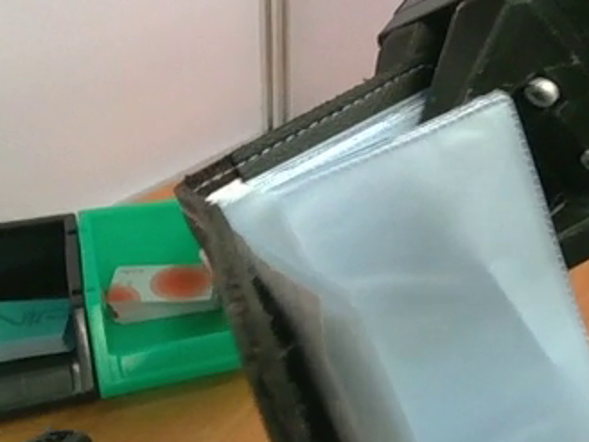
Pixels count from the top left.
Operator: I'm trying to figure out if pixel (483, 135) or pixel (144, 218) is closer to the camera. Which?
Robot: pixel (483, 135)
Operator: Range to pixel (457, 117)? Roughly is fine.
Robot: approx. 13 cm
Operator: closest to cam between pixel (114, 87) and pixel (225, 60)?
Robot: pixel (114, 87)
